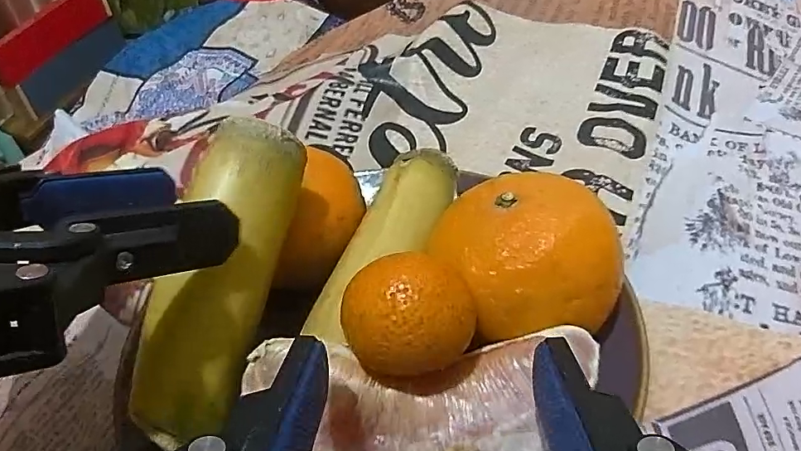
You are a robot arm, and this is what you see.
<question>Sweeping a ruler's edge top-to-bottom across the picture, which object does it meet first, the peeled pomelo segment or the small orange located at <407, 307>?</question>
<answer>the small orange</answer>
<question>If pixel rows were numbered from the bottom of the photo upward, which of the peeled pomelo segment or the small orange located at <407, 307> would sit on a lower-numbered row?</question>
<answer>the peeled pomelo segment</answer>
